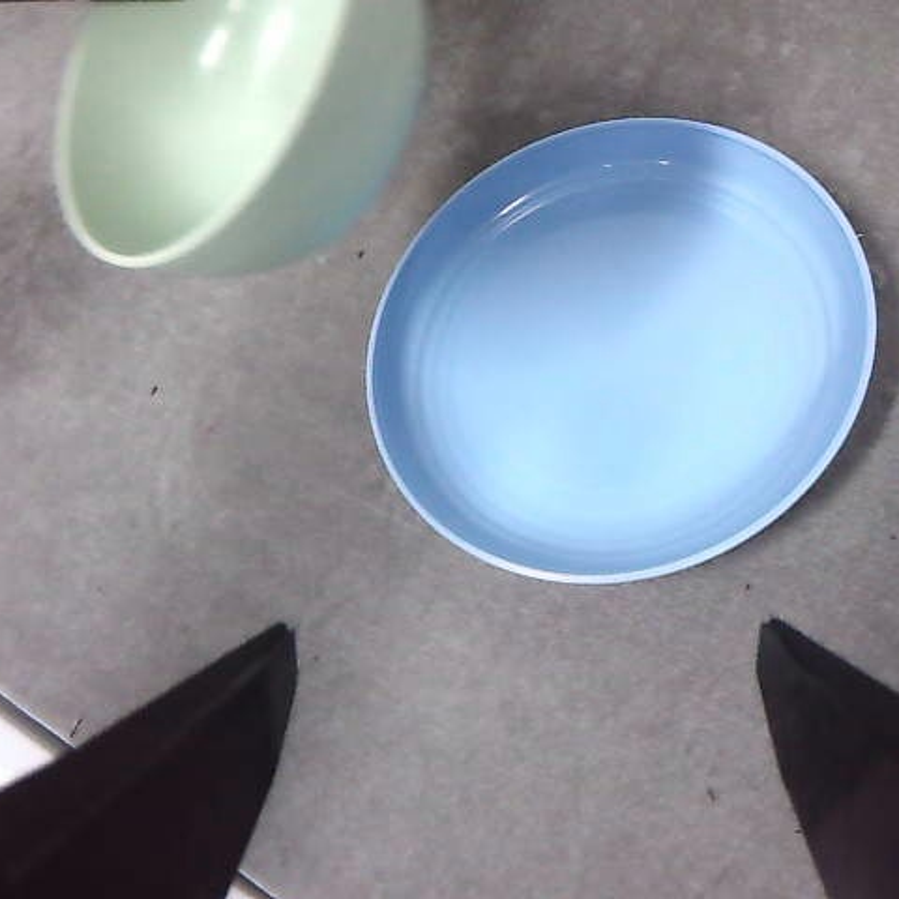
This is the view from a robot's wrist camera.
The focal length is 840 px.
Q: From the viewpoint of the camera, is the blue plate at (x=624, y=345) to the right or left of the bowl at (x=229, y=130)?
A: Right.
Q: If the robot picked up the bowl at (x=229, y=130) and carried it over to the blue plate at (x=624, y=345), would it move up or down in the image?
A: Down.
